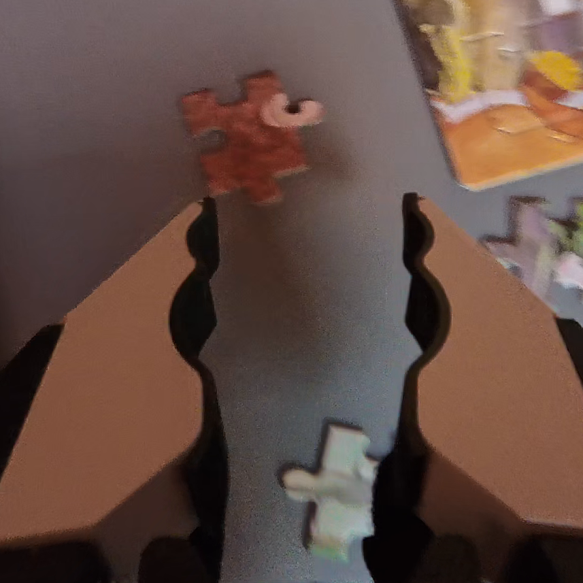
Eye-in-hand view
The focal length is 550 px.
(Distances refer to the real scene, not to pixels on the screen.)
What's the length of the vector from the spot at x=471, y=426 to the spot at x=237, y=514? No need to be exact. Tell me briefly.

Roughly 10 cm in a straight line.

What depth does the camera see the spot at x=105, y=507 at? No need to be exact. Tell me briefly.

I'd estimate 7 cm.

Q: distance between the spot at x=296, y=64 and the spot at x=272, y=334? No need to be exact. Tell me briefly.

Roughly 9 cm.

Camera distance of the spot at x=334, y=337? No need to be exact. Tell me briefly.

Its depth is about 16 cm.

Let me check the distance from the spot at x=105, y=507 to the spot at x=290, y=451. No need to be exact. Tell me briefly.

Roughly 10 cm in a straight line.

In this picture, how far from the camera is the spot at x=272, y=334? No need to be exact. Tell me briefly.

About 16 cm.

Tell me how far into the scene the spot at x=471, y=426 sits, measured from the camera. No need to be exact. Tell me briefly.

I'd estimate 7 cm.

